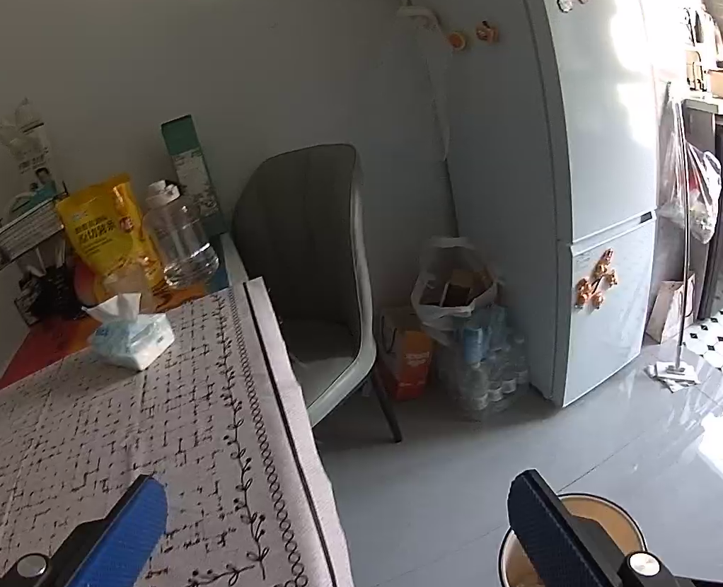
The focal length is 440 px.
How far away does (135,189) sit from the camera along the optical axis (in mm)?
1093

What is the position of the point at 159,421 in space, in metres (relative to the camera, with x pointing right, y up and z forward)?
(-0.255, -0.156, 0.489)

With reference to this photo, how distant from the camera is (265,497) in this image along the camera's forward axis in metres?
0.361

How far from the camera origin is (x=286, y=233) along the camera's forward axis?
3.832ft

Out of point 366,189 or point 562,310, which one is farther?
point 366,189

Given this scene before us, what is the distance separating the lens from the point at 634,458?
3.374 feet

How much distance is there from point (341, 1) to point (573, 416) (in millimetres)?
1451

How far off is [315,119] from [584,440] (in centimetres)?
123.9

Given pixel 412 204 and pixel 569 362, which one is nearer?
pixel 569 362

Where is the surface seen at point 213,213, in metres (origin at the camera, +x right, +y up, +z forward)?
(-0.406, 0.229, 1.147)

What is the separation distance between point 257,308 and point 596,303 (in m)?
0.933

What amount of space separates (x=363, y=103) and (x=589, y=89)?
65.4cm

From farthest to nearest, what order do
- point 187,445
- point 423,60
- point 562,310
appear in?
point 423,60 → point 562,310 → point 187,445

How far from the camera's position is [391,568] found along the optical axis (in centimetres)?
92.7

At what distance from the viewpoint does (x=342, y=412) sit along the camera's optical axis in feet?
4.798

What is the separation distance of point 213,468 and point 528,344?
113.3 centimetres

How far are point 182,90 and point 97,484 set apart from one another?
3.392ft

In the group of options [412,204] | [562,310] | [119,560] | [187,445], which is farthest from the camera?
[412,204]

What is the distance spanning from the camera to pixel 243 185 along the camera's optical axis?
1214mm

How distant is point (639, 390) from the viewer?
1244mm

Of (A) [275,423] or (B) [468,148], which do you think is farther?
(B) [468,148]

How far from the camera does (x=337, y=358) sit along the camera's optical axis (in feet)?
3.382

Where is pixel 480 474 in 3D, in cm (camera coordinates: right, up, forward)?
(34.6, -50.5, 112.6)
